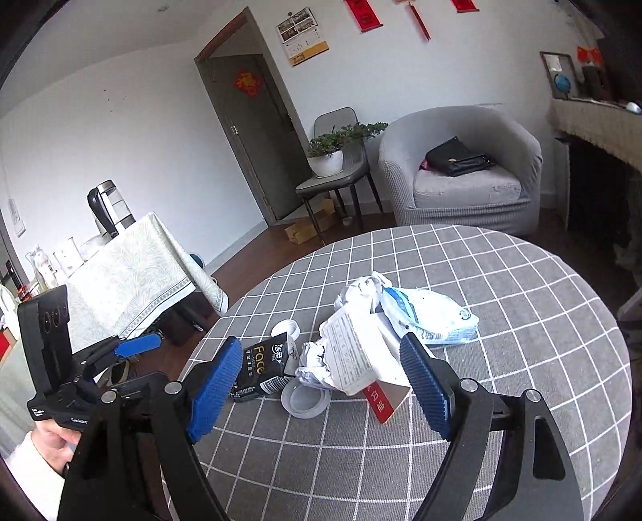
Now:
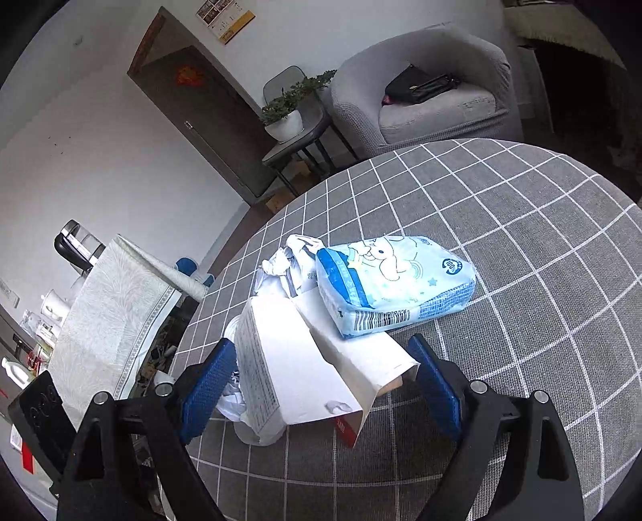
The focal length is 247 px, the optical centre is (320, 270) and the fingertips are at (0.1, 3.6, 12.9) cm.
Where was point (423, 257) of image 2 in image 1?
[447, 307]
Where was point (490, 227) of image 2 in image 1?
[489, 298]
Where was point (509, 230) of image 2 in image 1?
[501, 302]
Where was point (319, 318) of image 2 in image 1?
[388, 330]
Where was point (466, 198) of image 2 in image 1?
[477, 276]
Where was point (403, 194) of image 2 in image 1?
[434, 262]
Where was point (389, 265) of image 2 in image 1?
[429, 307]
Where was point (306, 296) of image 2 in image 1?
[380, 315]
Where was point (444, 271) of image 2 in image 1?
[460, 317]
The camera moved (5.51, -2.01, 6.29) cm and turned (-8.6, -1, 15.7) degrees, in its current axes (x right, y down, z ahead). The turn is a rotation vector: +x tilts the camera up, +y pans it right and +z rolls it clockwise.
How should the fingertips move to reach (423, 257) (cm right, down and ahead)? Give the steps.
In image 1: (447, 307)
Lens distortion: too large to triangulate
Depth by eye ≈ 12.1 cm
Right of the camera ≈ 5.4 cm
Down from the camera ≈ -0.6 cm
From the fingertips = (right, down, depth) - fingertips = (5.4, -0.6, 12.1) - (0.1, 3.6, 12.9) = (5.3, -4.2, -0.8) cm
Would the fingertips close on that exact spot? no
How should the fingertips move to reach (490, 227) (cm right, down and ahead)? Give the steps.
In image 1: (489, 298)
Lens distortion: too large to triangulate
Depth by eye ≈ 13.1 cm
Right of the camera ≈ 11.0 cm
Down from the camera ≈ -2.8 cm
From the fingertips = (right, down, depth) - fingertips = (11.0, -2.8, 13.1) - (0.1, 3.6, 12.9) = (10.9, -6.4, 0.2) cm
Would the fingertips close on that exact spot? no
